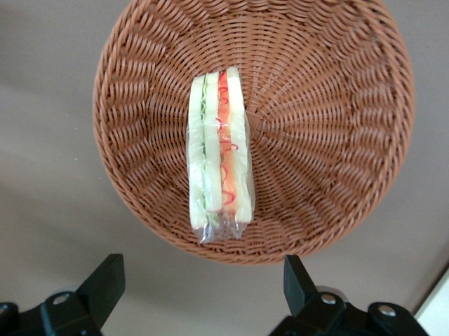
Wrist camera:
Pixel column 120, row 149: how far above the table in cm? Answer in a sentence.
Its height is 4.0 cm.
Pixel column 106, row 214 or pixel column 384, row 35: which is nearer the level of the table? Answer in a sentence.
Pixel column 106, row 214 is lower.
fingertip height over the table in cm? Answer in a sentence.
The drop is 16.7 cm.
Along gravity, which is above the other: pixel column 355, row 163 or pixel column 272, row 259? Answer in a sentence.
Pixel column 272, row 259 is higher.
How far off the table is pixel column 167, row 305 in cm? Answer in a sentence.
It's 0.0 cm up.
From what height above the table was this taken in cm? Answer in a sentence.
The camera is at 30.4 cm.
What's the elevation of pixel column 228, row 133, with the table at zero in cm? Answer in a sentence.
Its height is 7.8 cm.
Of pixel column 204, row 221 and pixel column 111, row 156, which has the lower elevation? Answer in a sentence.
Pixel column 111, row 156 is lower.
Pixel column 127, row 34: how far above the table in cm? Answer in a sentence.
It's 5.0 cm up.
